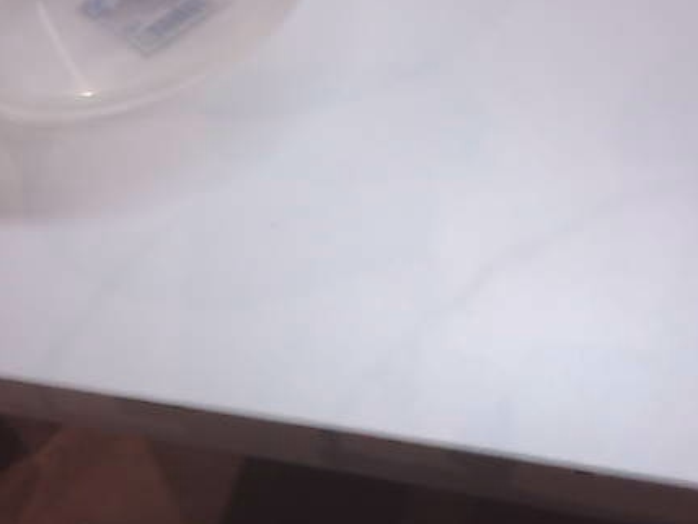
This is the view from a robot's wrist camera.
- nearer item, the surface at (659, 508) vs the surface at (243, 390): surface at (659, 508)
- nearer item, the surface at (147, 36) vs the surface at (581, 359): surface at (581, 359)
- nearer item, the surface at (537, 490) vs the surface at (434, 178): surface at (537, 490)
